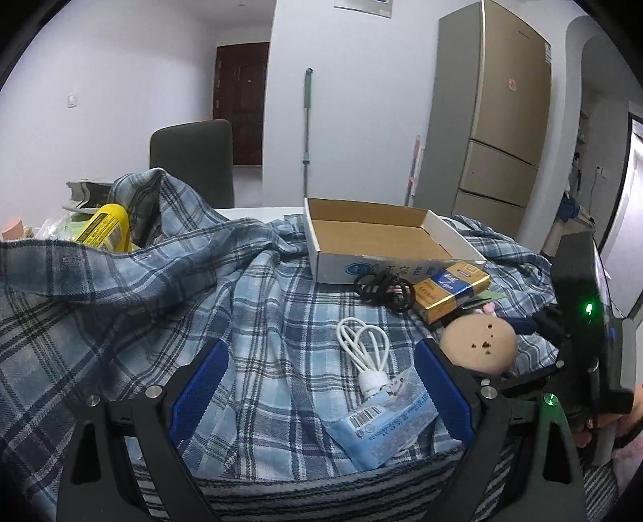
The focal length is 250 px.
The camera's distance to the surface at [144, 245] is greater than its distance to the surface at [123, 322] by 10 cm.
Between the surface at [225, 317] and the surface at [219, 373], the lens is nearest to the surface at [219, 373].
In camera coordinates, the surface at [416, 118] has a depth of 118 cm.
